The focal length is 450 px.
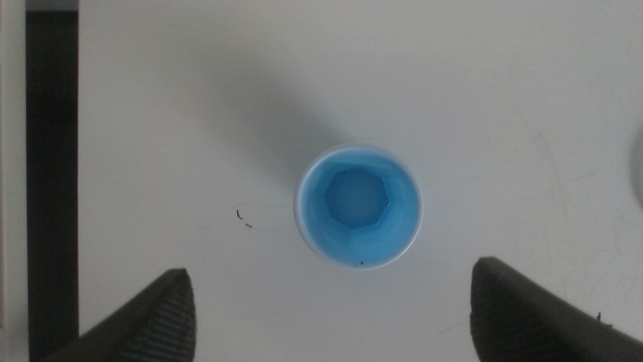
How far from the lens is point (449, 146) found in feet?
1.075

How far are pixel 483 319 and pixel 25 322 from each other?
0.360 meters

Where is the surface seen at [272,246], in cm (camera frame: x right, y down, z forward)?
(-3.6, 4.8, 33.5)

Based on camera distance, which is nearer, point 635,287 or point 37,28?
point 635,287

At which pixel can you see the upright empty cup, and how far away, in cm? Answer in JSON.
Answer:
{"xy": [358, 207], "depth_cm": 33.1}

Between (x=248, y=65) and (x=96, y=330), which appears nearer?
(x=96, y=330)

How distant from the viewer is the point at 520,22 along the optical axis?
0.325m

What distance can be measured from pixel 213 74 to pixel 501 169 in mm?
220

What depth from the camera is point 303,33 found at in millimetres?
335

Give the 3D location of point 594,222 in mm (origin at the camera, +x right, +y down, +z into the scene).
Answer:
(192, 29, 321)

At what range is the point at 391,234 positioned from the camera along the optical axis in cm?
30.1

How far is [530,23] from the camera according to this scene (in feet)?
1.066

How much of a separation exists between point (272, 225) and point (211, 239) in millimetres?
47

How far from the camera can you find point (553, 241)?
323 millimetres

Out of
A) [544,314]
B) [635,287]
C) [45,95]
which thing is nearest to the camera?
[544,314]

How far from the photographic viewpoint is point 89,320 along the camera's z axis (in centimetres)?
34.2

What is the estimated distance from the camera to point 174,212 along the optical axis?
1.112 feet
